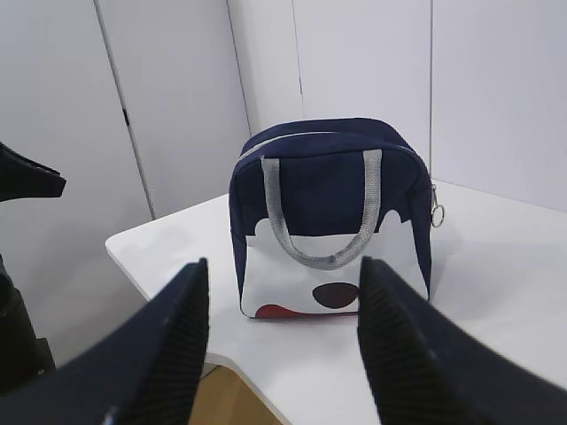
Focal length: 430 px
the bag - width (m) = 0.240
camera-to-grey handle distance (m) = 0.446
